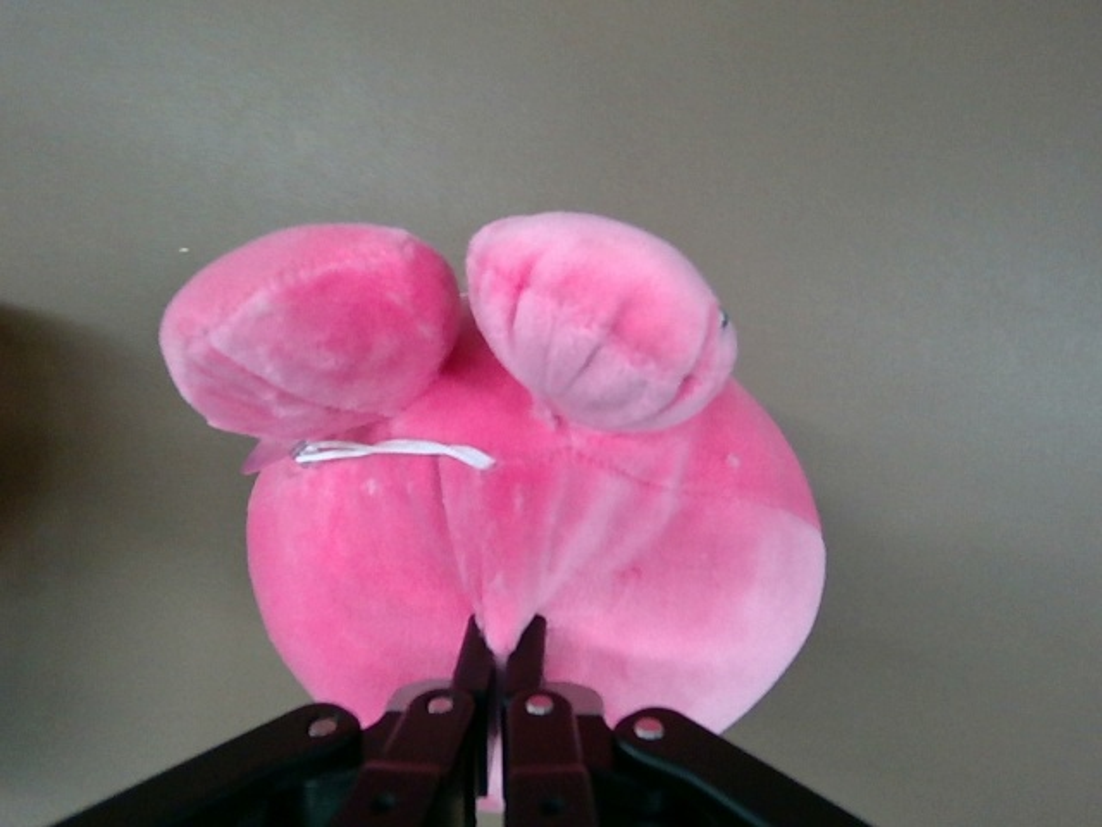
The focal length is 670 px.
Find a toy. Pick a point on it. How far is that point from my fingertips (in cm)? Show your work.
Where the fingertips would meet: at (511, 658), depth ≈ 16.4 cm
Toy: at (544, 447), depth ≈ 15.8 cm
Ahead = object depth - fingertip depth = 15.8 - 16.4 = -0.6 cm
Right of the fingertips ≈ 0.8 cm
Down from the fingertips ≈ -5.2 cm
Total distance = √(ahead² + right² + down²) = √((-0.6)² + 0.8² + (-5.2)²) = 5.3 cm
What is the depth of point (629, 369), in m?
0.147
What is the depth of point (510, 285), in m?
0.151
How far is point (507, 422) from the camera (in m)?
0.161
